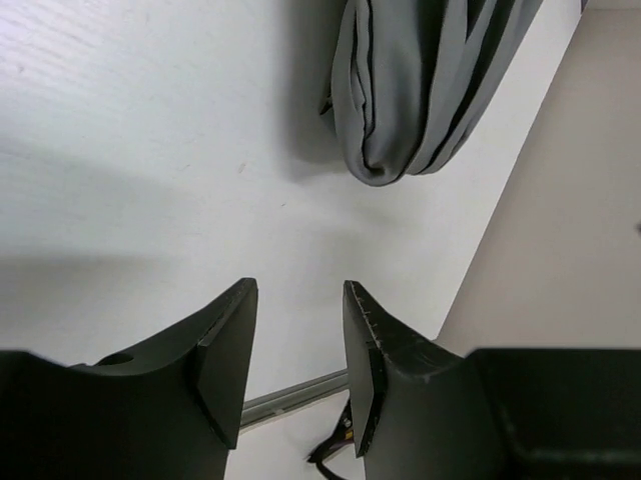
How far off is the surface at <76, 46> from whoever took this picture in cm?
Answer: 15.8 cm
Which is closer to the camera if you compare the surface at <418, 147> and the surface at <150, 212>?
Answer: the surface at <150, 212>
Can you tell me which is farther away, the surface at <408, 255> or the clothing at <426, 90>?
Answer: the surface at <408, 255>
